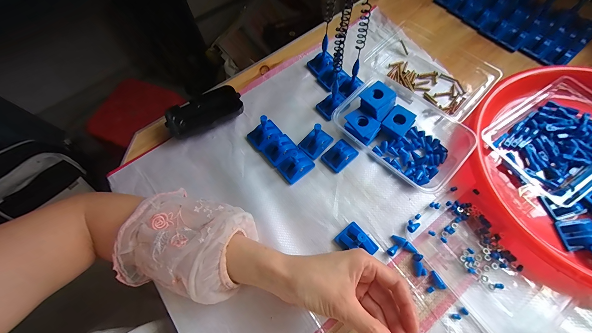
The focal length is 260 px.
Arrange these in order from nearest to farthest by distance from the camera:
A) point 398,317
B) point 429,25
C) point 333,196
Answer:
point 398,317
point 333,196
point 429,25

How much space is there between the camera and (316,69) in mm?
434

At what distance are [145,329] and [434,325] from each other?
34.1 cm

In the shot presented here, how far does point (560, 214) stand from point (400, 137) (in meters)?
0.210

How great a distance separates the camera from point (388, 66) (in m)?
0.438

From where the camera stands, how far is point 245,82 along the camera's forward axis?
0.434 meters

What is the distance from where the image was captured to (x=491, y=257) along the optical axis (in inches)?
11.88

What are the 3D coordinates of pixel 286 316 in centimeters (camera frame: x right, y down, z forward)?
(-1.1, 16.9, 29.2)

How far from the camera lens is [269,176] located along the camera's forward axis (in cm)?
36.2

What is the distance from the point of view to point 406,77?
0.422 m

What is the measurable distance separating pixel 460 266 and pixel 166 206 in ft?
1.130

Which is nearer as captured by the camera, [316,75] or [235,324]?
[235,324]

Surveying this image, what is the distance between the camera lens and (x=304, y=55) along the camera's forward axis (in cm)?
45.4

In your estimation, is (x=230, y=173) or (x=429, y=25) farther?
(x=429, y=25)

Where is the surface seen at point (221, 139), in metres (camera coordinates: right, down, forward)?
(-0.111, -0.040, 0.386)

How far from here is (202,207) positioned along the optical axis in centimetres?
28.9

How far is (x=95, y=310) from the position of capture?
0.405 metres

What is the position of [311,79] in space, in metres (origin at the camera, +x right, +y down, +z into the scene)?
(0.026, -0.145, 0.432)

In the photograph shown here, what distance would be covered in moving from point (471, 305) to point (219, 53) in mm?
1197

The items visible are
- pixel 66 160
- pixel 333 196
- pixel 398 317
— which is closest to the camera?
pixel 398 317

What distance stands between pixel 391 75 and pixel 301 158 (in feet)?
0.709

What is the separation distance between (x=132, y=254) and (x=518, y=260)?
42.8 cm

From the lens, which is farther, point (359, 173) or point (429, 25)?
point (429, 25)
